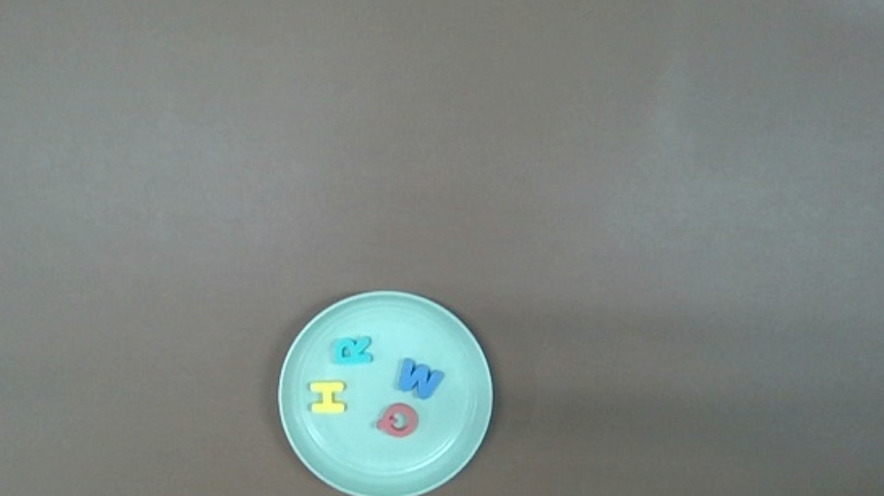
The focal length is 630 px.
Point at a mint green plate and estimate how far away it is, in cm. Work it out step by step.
Position in the image: (374, 454)
Endpoints: (311, 321), (460, 470)
Size in the image = sqrt((460 - 311)^2 + (470 - 321)^2) = 211 px
Real size ≈ 19.9 cm
Depth = focal length * real size / size in the image = 630 * 19.9 / 211 = 59.4 cm
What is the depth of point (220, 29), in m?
0.567
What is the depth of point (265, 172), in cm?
58.4
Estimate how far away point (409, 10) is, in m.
0.567
